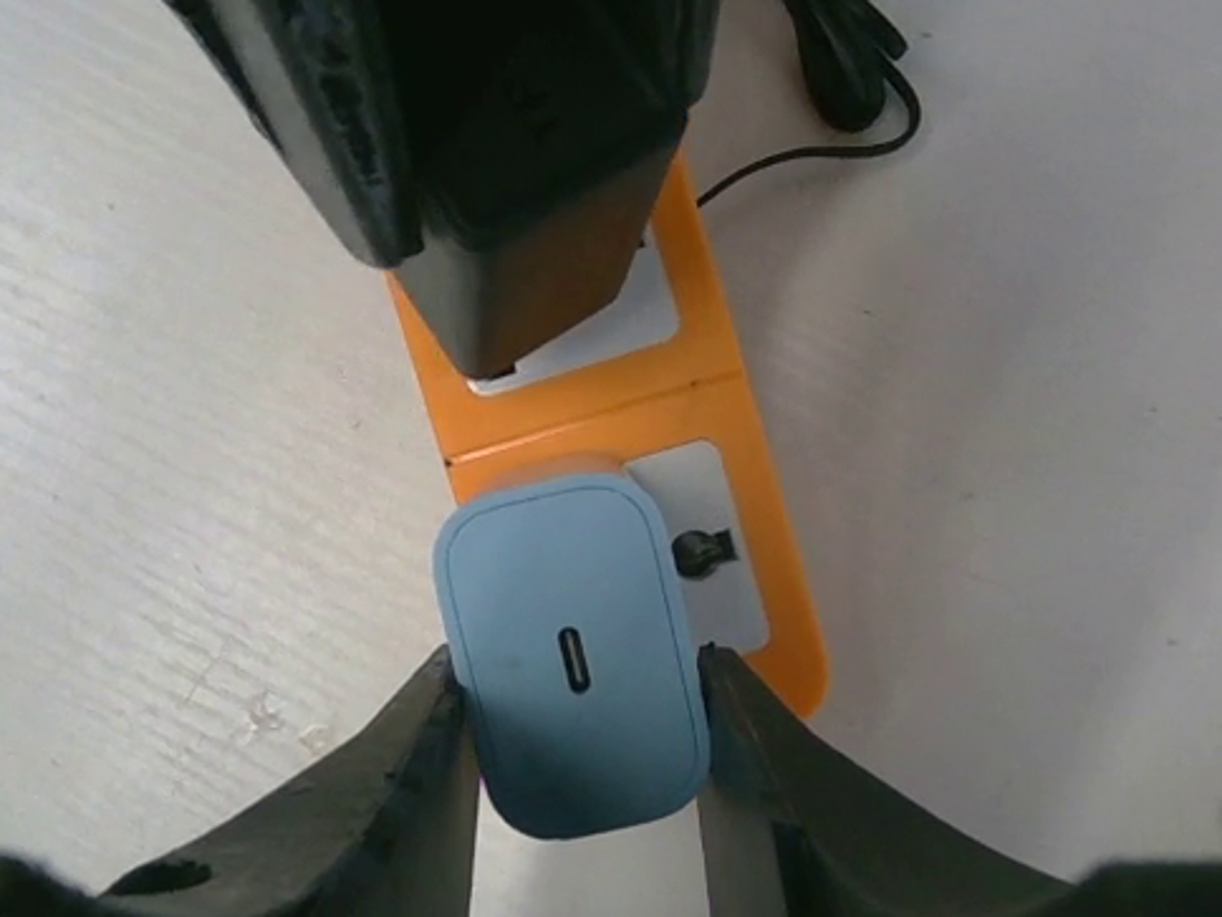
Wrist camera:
Operator: I'd like the real length of the light blue charger plug, please. Report lengths in centimeters. A rough figure will do. Return JSON.
Robot: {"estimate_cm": 4}
Operator: Does the light blue charger plug measure wider than 4.8cm across? Return JSON.
Robot: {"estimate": false}
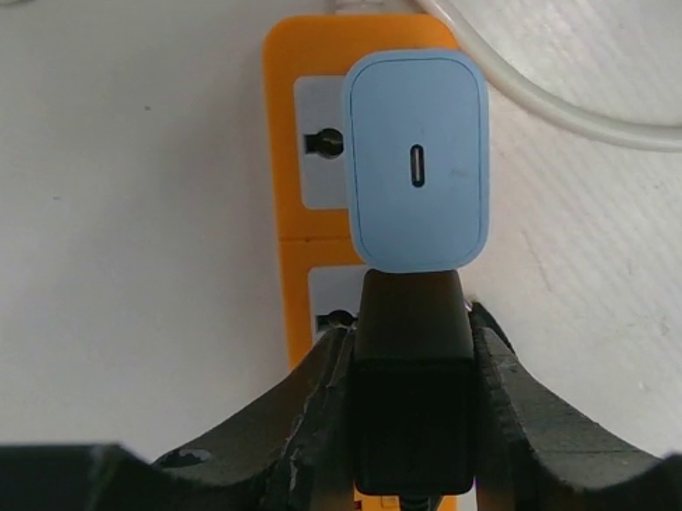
Operator: I'd like the real length of the light blue charger, please. Report lengths in centimeters. A rough figure will do. Return JSON.
Robot: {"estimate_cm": 4}
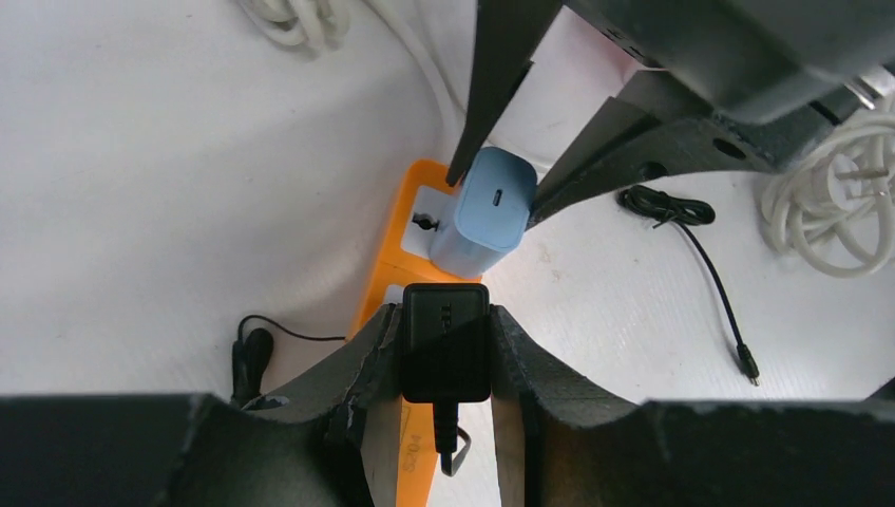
Operator: I'd like the real length of the blue charger, please. Report lengths in centimeters. A rough figure will do. Return JSON.
Robot: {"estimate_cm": 6}
